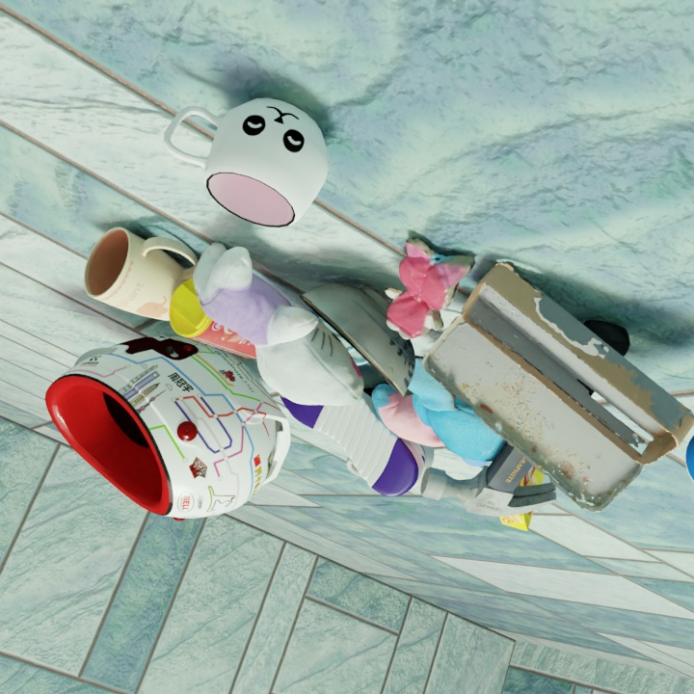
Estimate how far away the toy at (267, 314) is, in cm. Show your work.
Opposite edges: (203, 252), (354, 403)
Physical span ~ 22.2 cm
Apparent span = sqrt((354 - 203)**2 + (403 - 252)**2) = 214 px
Focal length ~ 880 px
Distance from the camera = focal length * physical span / apparent span = 880 * 22.2 / 214 = 91.3 cm
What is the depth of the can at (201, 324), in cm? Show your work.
Opposite edges: (181, 283), (251, 358)
Physical span ~ 11.7 cm
Apparent span = sqrt((251 - 181)**2 + (358 - 283)**2) = 103 px
Distance from the camera = focal length * physical span / apparent span = 880 * 11.7 / 103 = 100.0 cm
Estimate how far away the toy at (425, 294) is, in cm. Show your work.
Opposite edges: (439, 254), (407, 339)
Physical span ~ 8.2 cm
Apparent span = sqrt((439 - 407)**2 + (339 - 254)**2) = 91 px
Distance from the camera = focal length * physical span / apparent span = 880 * 8.2 / 91 = 79.3 cm
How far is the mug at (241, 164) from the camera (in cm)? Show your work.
Opposite edges: (166, 147), (327, 148)
Physical span ~ 12.0 cm
Apparent span = sqrt((327 - 166)**2 + (148 - 147)**2) = 161 px
Distance from the camera = focal length * physical span / apparent span = 880 * 12.0 / 161 = 65.6 cm
